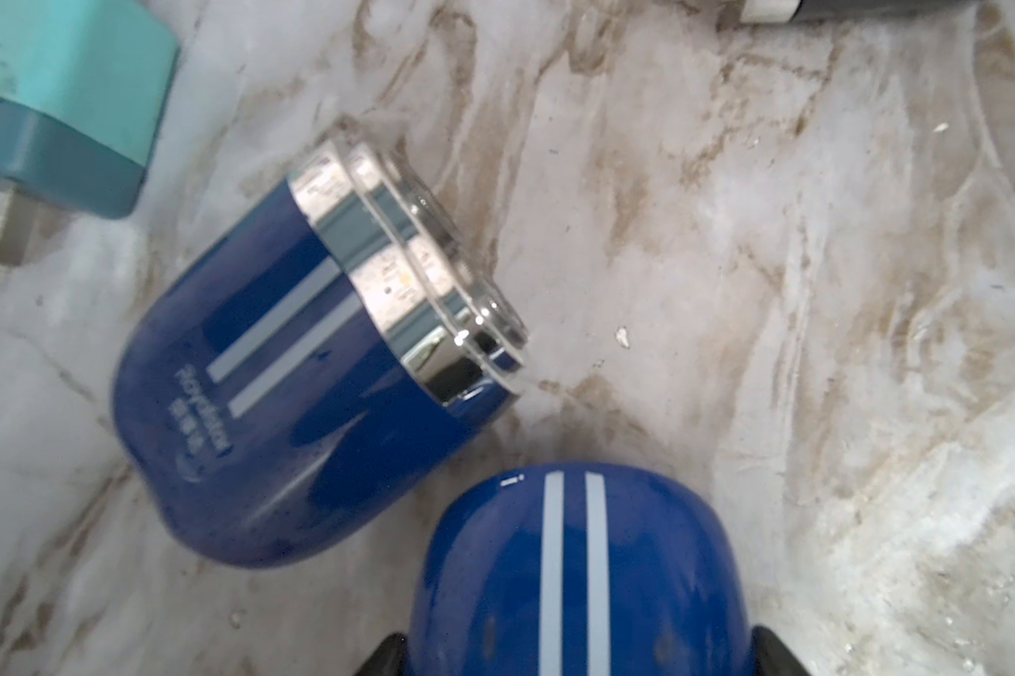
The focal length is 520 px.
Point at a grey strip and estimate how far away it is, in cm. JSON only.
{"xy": [324, 272], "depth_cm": 8.4}
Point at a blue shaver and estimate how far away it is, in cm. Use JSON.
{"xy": [324, 359], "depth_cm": 8.2}
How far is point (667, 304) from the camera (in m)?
0.110
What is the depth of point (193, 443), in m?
0.084
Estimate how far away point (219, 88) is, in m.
0.126
